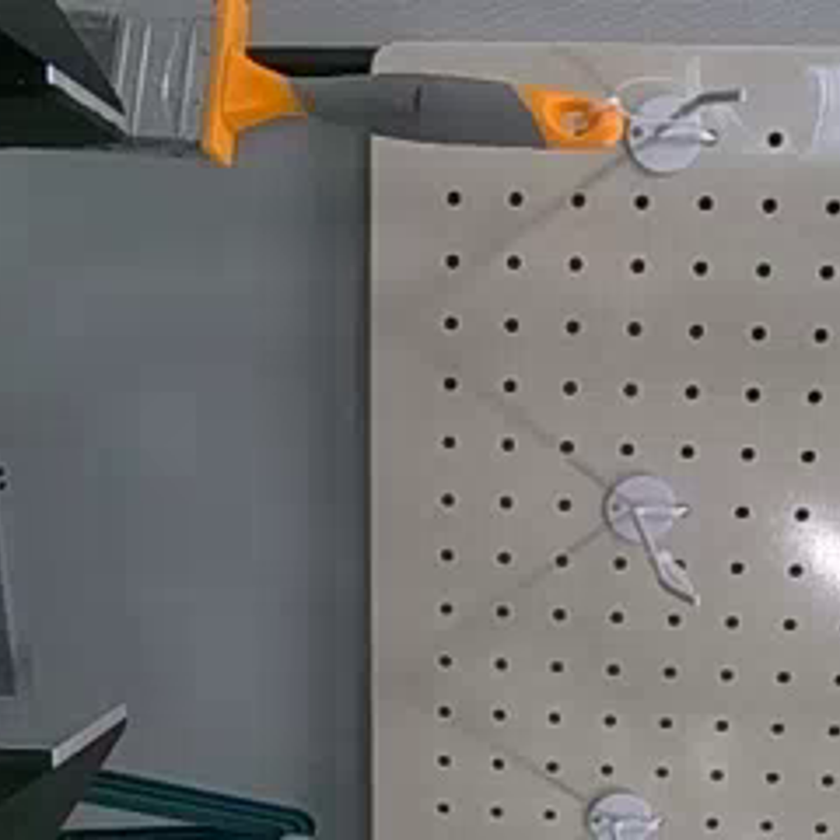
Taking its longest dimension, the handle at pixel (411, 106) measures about 11.4 cm.
